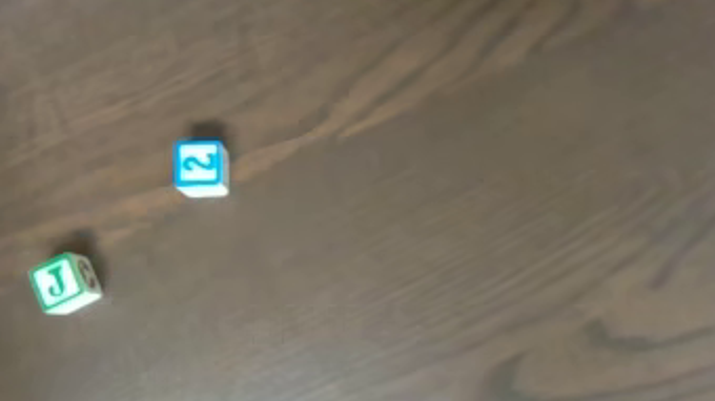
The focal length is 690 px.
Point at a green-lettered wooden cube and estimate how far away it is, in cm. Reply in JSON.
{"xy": [66, 286], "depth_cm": 42.9}
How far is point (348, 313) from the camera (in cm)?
45.4
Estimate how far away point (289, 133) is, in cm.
46.5
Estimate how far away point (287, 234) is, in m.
0.46
